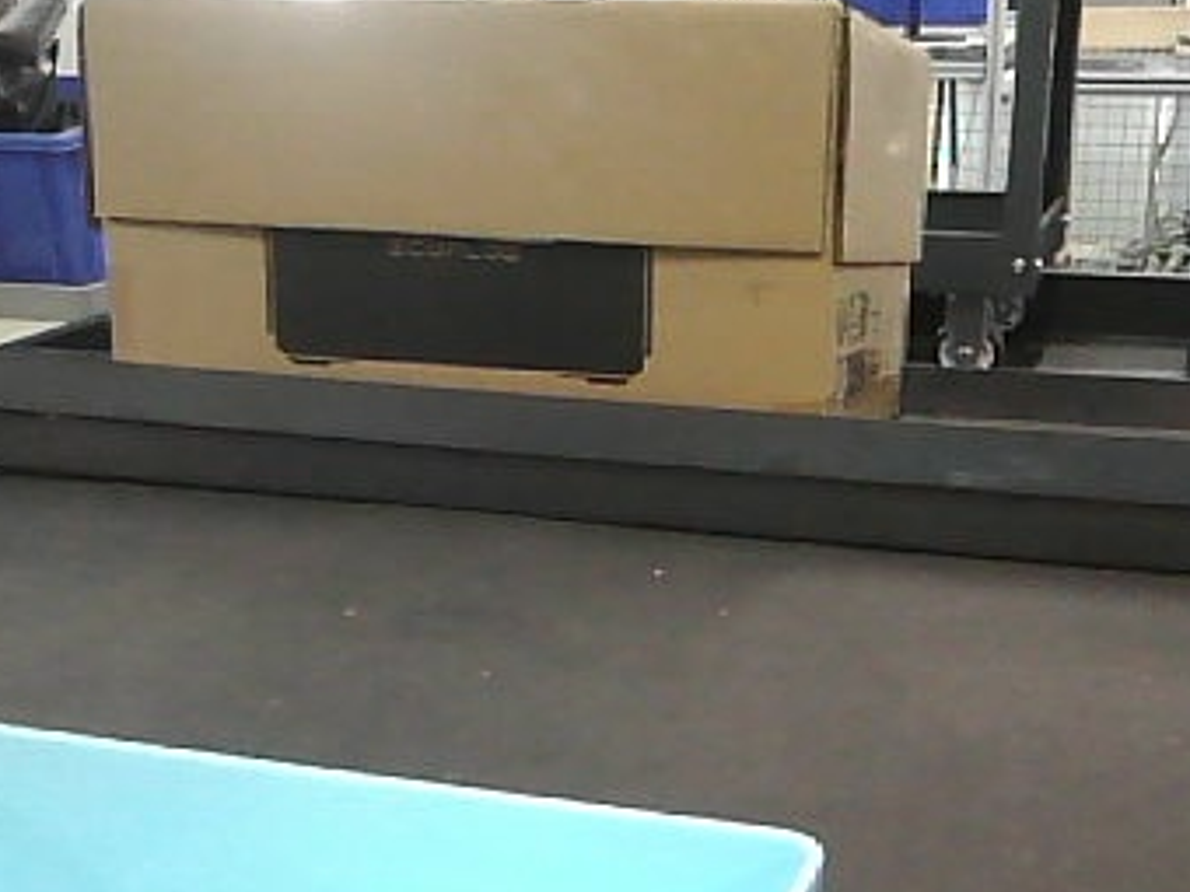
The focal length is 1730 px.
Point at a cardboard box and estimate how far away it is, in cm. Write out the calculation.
Pixel: (537, 197)
Edge pixels: (101, 199), (923, 209)
Apparent span = √((923 − 101)² + (209 − 199)²) = 822 px
Actual span ≈ 50.7 cm
Depth = focal length × actual span / apparent span = 1730 × 50.7 / 822 = 106.7 cm
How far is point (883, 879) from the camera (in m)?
0.666
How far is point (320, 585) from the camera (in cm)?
95.8
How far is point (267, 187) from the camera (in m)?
1.044
